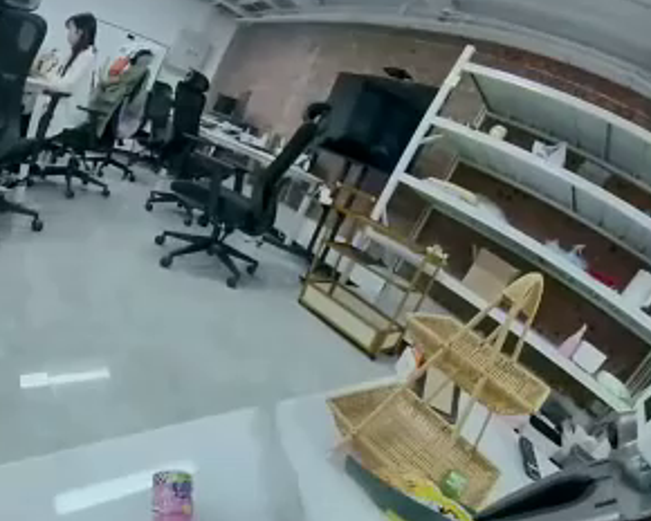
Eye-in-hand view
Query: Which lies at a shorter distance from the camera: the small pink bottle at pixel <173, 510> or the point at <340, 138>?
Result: The small pink bottle at pixel <173, 510>.
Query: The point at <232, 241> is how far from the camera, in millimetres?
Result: About 2932 millimetres.
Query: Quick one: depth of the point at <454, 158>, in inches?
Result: About 105.2 inches.
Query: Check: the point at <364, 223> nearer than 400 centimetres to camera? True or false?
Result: True.
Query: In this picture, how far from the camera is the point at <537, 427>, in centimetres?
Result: About 135.4 centimetres.
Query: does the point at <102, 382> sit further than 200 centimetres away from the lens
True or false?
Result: False.
